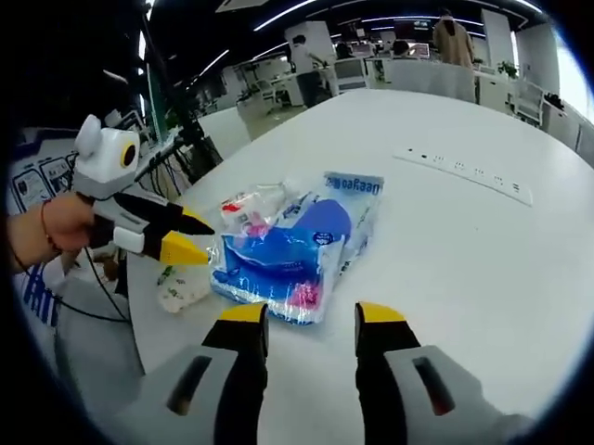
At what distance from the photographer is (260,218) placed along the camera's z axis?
0.268 meters

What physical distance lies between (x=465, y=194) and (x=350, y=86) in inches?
107.46

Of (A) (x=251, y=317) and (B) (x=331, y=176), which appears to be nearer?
(A) (x=251, y=317)

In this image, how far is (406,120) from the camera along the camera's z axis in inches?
17.32

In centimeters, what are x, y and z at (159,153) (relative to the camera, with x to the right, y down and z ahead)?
(-38.1, -16.3, 38.0)

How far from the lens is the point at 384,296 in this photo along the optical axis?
17.4 cm

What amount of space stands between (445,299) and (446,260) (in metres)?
0.048

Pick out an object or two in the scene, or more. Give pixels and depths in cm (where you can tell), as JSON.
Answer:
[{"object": "table", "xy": [483, 278]}, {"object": "long socket strip", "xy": [473, 176], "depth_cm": 23.9}, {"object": "cup", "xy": [178, 287], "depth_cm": 18.8}, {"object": "person", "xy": [453, 37]}, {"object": "bag", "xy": [297, 241], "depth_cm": 21.2}]

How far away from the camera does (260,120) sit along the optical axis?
389.1cm

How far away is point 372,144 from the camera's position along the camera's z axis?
1.263 feet

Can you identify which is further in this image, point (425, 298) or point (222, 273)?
point (222, 273)

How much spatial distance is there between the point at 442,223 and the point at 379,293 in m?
0.124

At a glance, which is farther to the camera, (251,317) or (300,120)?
(300,120)

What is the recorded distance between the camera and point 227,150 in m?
1.891

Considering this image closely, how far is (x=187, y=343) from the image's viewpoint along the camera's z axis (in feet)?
0.591

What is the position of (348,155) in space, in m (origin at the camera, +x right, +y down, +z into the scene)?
(0.083, -0.123, 0.374)

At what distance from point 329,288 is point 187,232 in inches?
7.03

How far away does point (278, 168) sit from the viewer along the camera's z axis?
0.412 m
